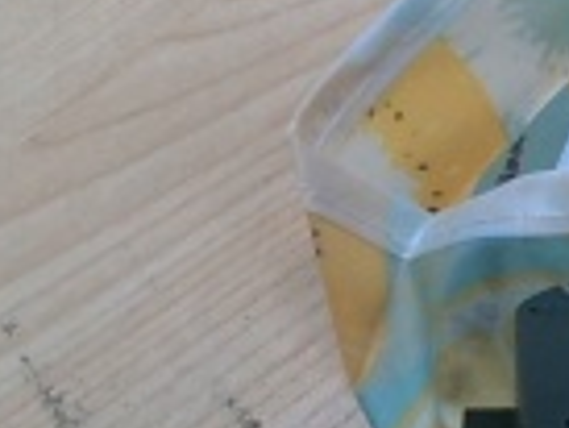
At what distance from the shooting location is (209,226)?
0.465ft

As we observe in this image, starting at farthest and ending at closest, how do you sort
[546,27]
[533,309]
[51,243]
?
[51,243] → [546,27] → [533,309]

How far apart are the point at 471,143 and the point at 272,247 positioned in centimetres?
3.4

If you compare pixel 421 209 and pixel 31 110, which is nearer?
pixel 421 209

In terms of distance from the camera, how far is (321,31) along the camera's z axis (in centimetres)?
15.2

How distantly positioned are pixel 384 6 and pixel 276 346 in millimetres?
59

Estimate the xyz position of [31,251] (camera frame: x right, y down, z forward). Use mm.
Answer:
(-37, 6, 151)

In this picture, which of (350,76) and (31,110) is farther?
(31,110)

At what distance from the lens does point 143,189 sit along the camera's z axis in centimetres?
14.9

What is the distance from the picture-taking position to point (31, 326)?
14.4cm

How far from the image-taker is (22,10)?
17.5 centimetres

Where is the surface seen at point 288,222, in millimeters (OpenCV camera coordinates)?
(1, 1, 137)

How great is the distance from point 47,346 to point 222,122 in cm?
4.3

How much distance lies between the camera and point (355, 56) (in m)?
0.14

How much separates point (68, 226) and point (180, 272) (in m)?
0.02

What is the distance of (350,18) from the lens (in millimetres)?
151

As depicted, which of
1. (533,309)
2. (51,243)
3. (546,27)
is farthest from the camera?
(51,243)

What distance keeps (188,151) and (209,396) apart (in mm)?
40

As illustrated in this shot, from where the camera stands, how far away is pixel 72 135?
0.16 metres

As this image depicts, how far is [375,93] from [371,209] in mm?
32

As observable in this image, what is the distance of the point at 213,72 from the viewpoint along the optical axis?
0.15 m

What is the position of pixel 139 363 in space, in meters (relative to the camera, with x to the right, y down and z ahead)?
(-0.020, 0.021, 0.135)

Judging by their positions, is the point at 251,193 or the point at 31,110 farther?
the point at 31,110
